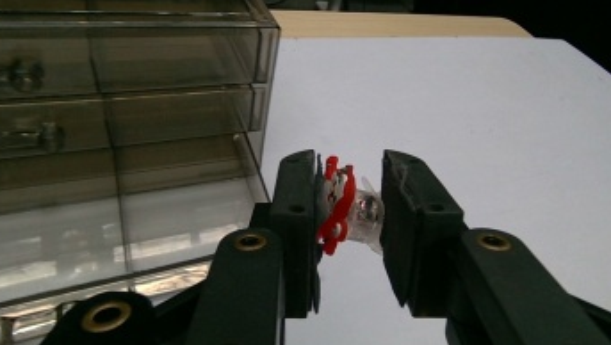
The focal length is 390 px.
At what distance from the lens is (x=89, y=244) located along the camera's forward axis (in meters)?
0.20

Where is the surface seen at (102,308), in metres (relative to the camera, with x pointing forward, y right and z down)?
(0.061, -0.032, 0.021)

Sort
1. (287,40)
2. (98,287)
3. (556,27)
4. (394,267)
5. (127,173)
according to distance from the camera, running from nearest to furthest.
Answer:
(394,267) < (98,287) < (127,173) < (287,40) < (556,27)

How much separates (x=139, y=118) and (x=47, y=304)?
0.09 meters

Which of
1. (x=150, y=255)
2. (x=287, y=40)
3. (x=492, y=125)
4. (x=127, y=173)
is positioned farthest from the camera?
(x=287, y=40)

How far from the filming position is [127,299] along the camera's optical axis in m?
0.06

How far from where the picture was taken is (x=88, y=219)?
8.36 inches

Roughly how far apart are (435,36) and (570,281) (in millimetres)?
306

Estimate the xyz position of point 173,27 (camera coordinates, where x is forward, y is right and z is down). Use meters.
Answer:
(0.170, -0.056, -0.062)

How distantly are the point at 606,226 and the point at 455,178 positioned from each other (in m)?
0.12

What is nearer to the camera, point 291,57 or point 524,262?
point 524,262

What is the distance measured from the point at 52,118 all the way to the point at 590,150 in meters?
0.42

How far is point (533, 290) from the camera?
5.9 centimetres

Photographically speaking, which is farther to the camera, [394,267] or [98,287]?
[98,287]

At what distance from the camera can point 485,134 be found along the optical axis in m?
0.33

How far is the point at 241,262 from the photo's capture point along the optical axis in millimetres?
68

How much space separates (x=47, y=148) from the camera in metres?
0.18

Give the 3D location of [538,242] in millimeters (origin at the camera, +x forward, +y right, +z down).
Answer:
(259, 162, 49)

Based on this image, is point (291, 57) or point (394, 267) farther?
point (291, 57)

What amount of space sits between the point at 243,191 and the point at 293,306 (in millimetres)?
166

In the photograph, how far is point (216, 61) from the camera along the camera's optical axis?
0.616ft

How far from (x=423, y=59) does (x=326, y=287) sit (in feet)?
0.94

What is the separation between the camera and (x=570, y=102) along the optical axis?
1.322 feet
